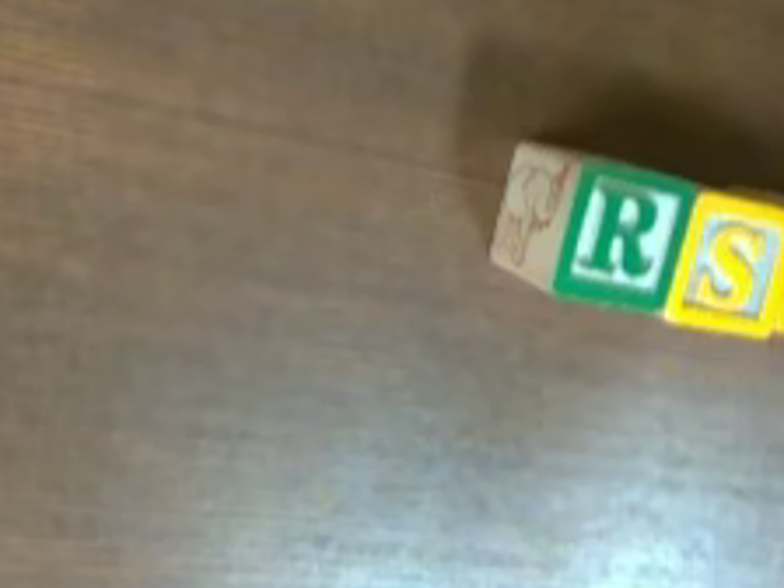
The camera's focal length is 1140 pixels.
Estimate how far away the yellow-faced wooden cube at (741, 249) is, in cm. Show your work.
Actual span ~ 3.1 cm
Endpoints: (721, 331), (754, 199)
Span in the image = sqrt((754 - 721)**2 + (331 - 199)**2) = 136 px
Distance = focal length * actual span / span in the image = 1140 * 3.1 / 136 = 26.0 cm
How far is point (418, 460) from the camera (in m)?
0.278
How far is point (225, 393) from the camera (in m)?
0.260
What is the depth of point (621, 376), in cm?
29.1
